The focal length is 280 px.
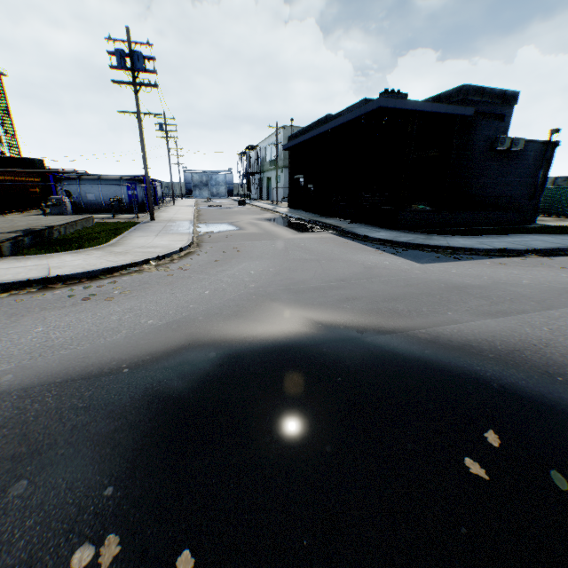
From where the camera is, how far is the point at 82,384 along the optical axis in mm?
3299

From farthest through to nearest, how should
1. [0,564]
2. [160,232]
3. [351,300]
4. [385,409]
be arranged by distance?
[160,232], [351,300], [385,409], [0,564]

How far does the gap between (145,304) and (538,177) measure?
75.8 feet

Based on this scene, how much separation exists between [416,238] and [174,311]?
35.5 feet

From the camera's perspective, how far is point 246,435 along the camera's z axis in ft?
8.67

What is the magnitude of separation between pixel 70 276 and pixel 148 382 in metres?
5.19

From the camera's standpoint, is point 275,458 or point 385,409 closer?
point 275,458

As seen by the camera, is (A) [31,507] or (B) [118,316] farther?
(B) [118,316]

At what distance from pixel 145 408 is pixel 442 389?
328 cm

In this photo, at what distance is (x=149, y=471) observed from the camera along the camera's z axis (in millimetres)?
2295

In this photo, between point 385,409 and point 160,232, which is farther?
point 160,232

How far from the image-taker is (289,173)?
30109 millimetres

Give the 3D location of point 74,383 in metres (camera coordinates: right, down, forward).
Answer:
(-2.45, 1.16, 3.31)

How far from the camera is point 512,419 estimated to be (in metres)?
2.86

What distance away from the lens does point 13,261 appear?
26.0 ft

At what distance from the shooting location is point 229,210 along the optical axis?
1161 inches

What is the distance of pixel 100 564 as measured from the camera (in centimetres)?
173

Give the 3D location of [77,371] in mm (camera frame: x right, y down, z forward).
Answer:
(-2570, 1089, 3537)

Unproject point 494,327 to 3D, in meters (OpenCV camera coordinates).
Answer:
(3.53, 0.74, 4.76)

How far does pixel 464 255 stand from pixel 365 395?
30.1 feet

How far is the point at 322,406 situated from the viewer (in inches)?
118

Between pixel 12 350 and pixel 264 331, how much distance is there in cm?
355

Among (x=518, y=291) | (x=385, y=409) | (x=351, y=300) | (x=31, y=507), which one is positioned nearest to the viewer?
(x=31, y=507)
